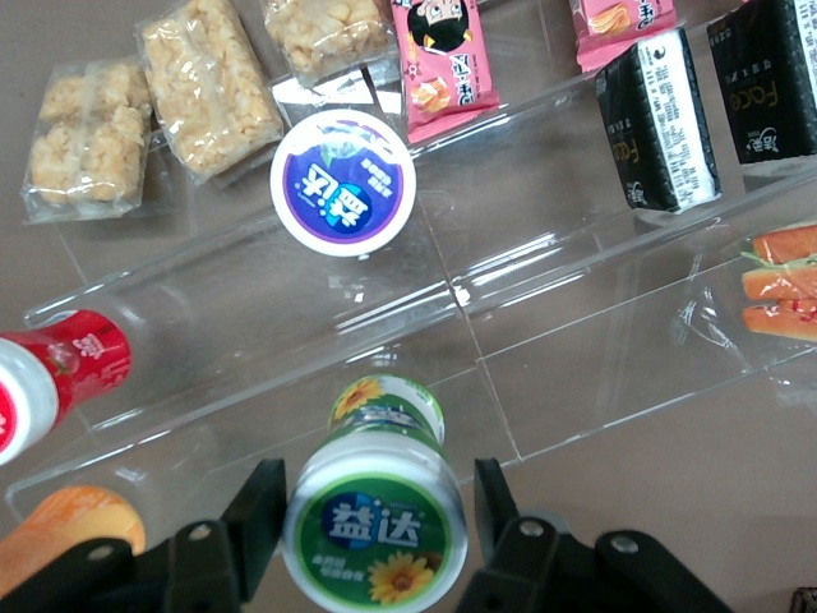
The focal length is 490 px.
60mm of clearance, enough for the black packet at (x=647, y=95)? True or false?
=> true
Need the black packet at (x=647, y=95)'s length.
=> approximately 73mm
